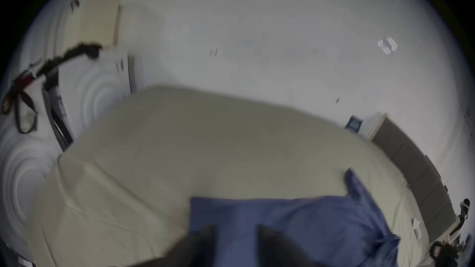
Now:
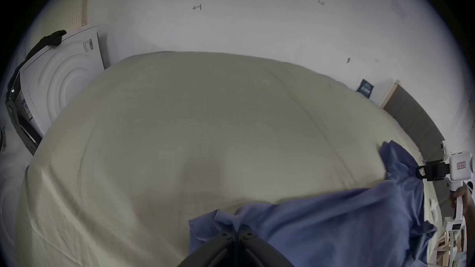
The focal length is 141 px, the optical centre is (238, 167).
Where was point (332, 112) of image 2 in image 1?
[312, 150]
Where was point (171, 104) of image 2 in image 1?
[200, 139]
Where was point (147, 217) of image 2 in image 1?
[190, 205]
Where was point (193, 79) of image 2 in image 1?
[213, 120]
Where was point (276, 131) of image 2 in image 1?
[266, 165]
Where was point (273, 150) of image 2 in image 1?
[263, 176]
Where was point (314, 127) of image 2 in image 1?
[294, 162]
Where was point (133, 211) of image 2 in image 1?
[181, 202]
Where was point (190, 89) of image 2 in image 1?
[212, 129]
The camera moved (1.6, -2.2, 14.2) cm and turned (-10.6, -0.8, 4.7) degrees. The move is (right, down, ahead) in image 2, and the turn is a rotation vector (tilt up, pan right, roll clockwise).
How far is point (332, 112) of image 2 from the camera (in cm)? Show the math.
Match in image 1: (312, 150)
Lens distortion: too large to triangulate
Estimated depth ≈ 32.6 cm
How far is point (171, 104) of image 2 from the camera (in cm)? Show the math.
Match in image 1: (200, 139)
Lens distortion: too large to triangulate
Estimated depth ≈ 23.7 cm
